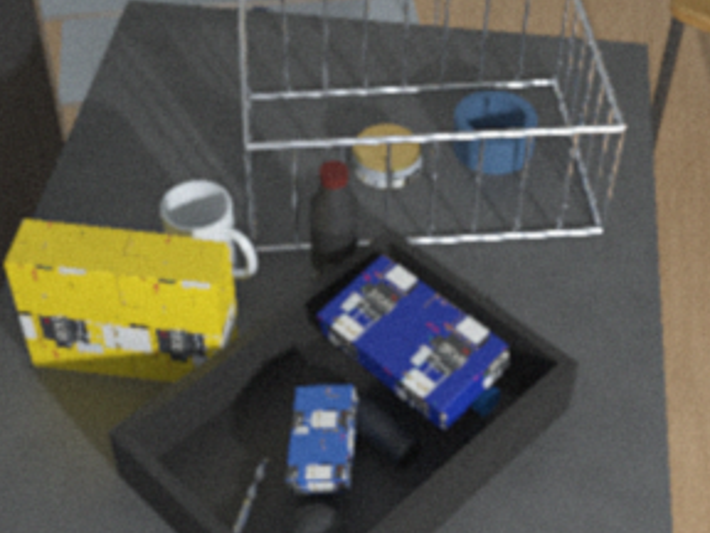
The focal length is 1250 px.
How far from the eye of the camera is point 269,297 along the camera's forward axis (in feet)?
4.553

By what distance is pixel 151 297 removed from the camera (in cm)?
120.9

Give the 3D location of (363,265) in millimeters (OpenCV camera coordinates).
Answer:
(9, -1, 1332)

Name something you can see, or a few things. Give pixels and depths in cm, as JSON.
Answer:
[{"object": "can", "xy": [373, 159], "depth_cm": 148.9}, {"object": "bottle", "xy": [334, 220], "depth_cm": 130.3}, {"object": "box", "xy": [415, 341], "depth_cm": 122.5}]

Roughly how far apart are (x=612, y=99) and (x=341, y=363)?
41.3cm

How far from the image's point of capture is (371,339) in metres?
1.234

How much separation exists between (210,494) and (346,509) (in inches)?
5.20

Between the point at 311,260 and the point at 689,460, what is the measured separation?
110.7 cm

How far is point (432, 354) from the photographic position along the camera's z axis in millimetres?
1214

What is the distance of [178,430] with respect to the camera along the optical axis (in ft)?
4.077

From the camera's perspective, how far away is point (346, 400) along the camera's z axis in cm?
121.5

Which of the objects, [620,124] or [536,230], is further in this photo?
[536,230]

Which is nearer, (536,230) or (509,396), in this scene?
(509,396)

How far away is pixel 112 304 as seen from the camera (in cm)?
122.6

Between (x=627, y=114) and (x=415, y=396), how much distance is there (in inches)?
23.15

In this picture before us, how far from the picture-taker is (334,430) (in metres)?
1.196

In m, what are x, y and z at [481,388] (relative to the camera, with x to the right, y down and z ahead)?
(0.124, 0.119, 1.219)
